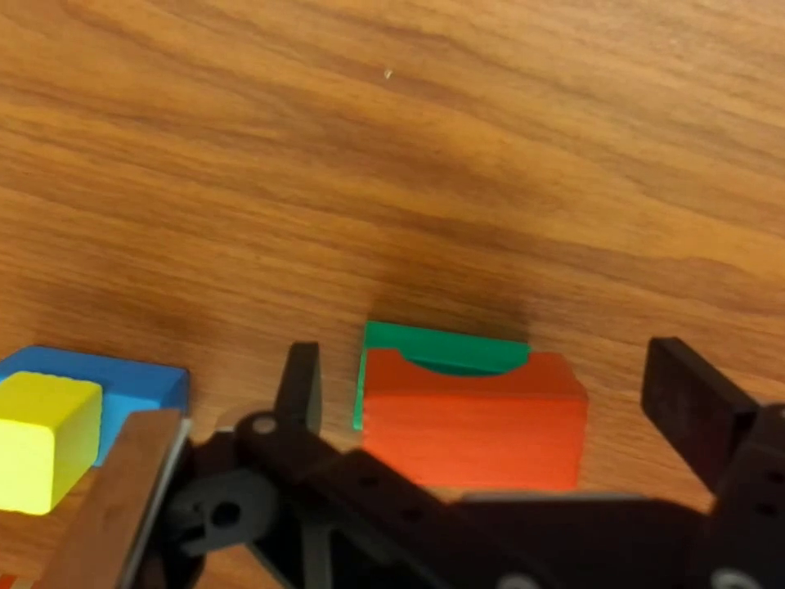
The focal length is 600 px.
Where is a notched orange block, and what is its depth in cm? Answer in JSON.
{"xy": [483, 432], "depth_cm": 17.1}
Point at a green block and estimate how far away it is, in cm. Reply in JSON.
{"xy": [458, 354], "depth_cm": 20.1}
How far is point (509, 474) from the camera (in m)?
0.17
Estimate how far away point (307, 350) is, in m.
0.15
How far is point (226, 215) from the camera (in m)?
0.21
